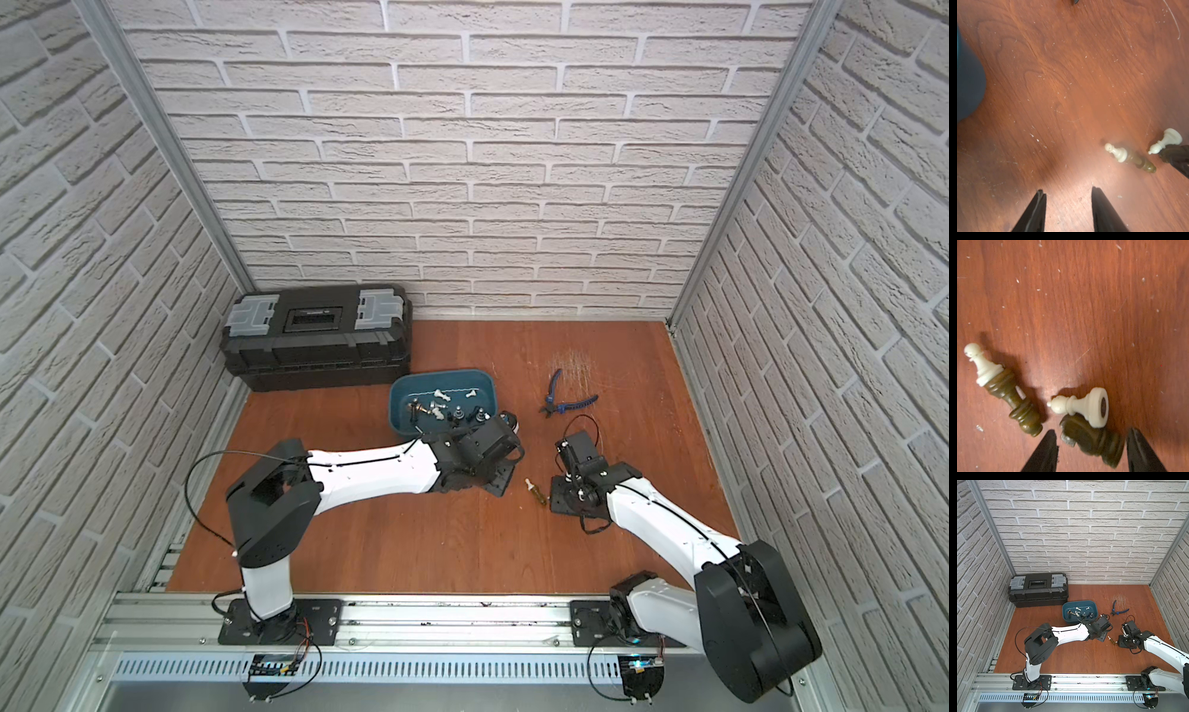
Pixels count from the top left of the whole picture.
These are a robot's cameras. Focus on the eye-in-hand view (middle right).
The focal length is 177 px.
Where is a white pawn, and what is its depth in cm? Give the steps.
Pixel: (982, 359)
Opposite edges: (967, 345), (992, 378)
Span in the image = √((992 - 967)² + (378 - 345)²) = 41 px
Real span ≈ 2.5 cm
Depth = focal length × real span / span in the image = 177 × 2.5 / 41 = 10.8 cm
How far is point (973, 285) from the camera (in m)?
0.107
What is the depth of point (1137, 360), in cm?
9.9
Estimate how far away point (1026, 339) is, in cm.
10.7
